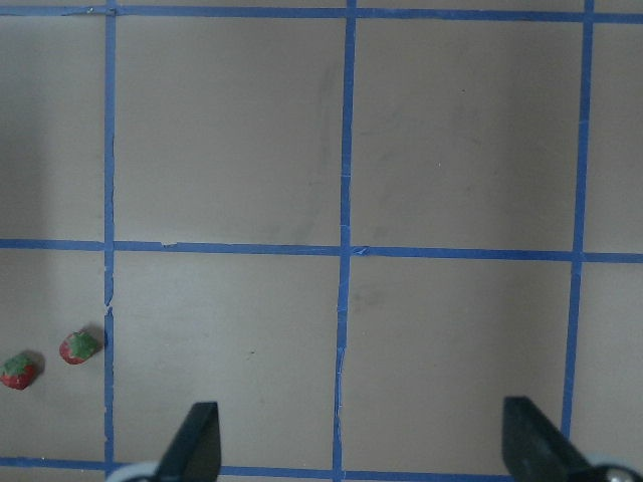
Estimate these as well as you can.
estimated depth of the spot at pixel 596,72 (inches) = 18.1
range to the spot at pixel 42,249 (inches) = 19.0
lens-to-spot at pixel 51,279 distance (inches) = 19.1
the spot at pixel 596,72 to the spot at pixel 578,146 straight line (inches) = 2.9
